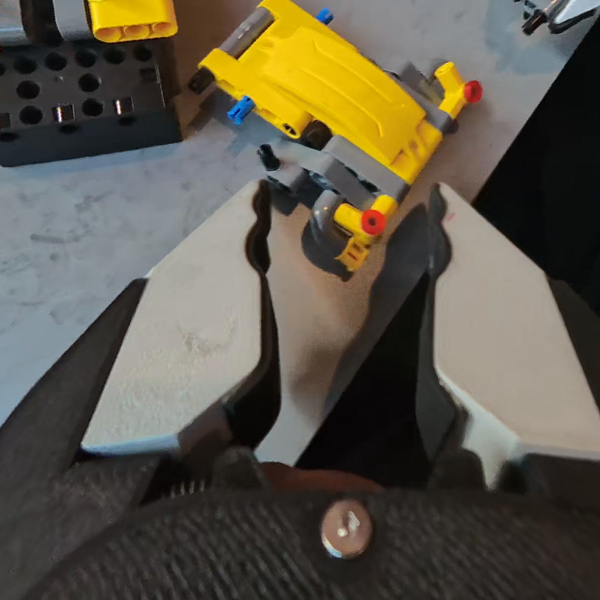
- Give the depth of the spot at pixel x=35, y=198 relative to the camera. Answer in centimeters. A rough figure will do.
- roughly 15 centimeters
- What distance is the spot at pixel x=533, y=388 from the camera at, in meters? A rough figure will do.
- roughly 0.07 meters
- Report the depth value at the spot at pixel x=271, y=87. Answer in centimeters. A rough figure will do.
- roughly 13 centimeters
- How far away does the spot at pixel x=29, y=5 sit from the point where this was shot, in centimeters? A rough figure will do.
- roughly 13 centimeters
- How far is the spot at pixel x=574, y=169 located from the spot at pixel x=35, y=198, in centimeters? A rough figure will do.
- roughly 34 centimeters
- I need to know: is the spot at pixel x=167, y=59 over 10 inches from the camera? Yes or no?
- no
